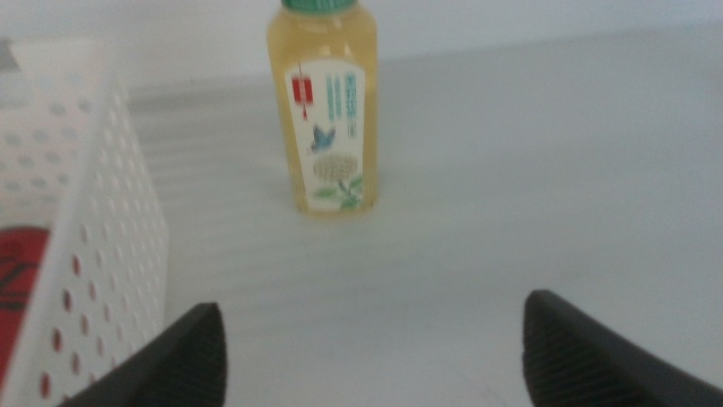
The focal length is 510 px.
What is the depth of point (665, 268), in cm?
32.1
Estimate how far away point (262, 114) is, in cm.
45.2
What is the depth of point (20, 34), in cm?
43.5
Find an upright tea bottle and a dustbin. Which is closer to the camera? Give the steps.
Upright tea bottle: at (324, 107), depth ≈ 27.9 cm
Dustbin: at (78, 226), depth ≈ 18.4 cm
Compare the depths: 18.4 < 27.9
Closer to the camera: dustbin
